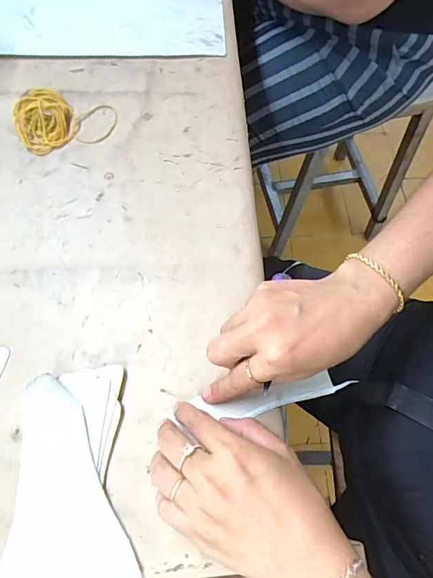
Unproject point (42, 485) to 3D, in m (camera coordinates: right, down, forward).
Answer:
(-0.125, 0.141, 0.299)

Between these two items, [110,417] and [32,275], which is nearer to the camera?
[110,417]

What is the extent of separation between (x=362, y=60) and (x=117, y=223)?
47.7 centimetres

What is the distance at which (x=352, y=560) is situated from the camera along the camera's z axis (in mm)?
231

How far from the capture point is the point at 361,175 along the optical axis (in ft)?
3.95

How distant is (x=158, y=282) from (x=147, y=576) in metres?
0.22

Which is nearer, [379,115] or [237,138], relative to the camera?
[237,138]

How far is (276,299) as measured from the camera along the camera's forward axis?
29.6 centimetres

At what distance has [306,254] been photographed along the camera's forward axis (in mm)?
1264

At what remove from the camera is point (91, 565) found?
11.17 inches

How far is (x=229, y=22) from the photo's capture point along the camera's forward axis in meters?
0.51

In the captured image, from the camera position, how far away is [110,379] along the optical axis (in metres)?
0.33

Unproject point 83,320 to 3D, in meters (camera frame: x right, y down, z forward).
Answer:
(-0.115, 0.027, 0.357)

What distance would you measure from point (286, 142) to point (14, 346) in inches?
21.85

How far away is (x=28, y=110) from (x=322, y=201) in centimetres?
96.7

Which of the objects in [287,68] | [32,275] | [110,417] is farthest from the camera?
[287,68]

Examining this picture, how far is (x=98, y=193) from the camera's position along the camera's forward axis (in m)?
0.41

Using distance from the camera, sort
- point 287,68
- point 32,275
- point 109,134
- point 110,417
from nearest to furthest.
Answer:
point 110,417, point 32,275, point 109,134, point 287,68

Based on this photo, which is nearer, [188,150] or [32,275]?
[32,275]

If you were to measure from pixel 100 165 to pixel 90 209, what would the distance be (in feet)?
0.17

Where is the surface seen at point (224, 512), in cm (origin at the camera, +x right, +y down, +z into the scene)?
(0.5, 13.1, 24.3)

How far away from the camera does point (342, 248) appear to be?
1.26 metres

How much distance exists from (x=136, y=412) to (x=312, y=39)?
0.59 metres
